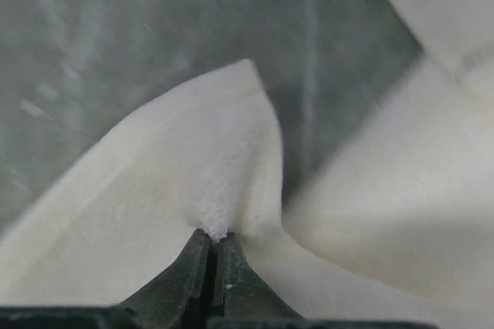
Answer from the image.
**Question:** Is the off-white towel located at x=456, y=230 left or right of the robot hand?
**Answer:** The answer is right.

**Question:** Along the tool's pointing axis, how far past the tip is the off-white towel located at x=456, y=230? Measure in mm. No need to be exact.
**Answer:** It's 24 mm.

